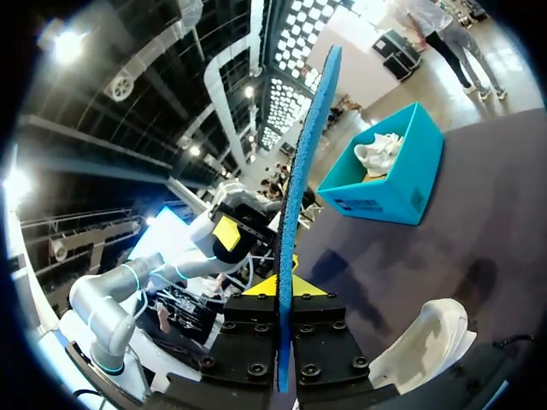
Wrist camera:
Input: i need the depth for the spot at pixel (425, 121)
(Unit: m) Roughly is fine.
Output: around 0.32 m
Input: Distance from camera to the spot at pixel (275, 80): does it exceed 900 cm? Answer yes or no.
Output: no
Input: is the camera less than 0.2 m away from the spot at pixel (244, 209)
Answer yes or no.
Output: no
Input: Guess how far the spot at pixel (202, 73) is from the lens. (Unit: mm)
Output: around 3890 mm
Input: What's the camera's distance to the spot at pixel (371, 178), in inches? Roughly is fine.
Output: around 24 in
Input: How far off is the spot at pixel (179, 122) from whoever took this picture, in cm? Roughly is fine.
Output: around 484 cm
